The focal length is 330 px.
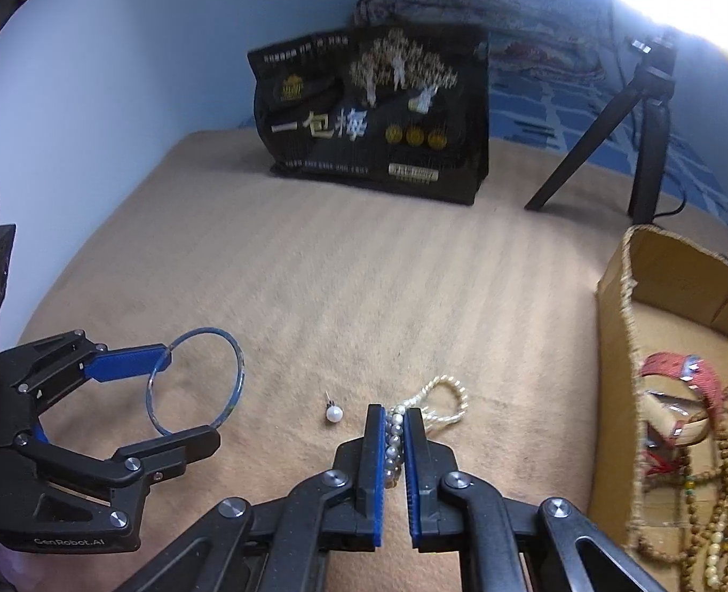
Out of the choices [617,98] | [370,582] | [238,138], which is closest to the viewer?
[370,582]

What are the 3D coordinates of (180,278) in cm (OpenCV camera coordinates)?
(-16.8, -1.9, 26.6)

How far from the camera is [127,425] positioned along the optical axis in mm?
180

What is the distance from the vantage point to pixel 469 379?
172mm

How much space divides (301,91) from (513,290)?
0.269m

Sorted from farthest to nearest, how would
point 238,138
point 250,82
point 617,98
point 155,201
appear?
point 250,82, point 238,138, point 155,201, point 617,98

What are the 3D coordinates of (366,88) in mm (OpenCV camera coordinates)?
(-1, -187, 253)

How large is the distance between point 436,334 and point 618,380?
10.9 centimetres

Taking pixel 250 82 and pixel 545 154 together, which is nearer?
pixel 545 154

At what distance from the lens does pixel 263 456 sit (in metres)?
0.159

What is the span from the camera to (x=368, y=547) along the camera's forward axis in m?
0.058

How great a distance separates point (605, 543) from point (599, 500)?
0.094m

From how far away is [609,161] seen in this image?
1.139 feet

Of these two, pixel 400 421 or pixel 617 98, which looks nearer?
pixel 400 421

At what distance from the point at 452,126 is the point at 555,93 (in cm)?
60.8

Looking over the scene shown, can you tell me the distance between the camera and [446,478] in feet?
0.232

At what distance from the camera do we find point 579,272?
21.1 centimetres

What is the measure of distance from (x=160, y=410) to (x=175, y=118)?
533 mm

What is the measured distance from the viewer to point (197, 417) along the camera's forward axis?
179 mm

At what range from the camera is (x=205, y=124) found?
53.0cm

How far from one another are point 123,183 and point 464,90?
20.45 inches

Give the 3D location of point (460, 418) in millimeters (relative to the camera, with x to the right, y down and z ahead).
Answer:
(50, 64, 158)

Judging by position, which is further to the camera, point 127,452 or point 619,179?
point 619,179
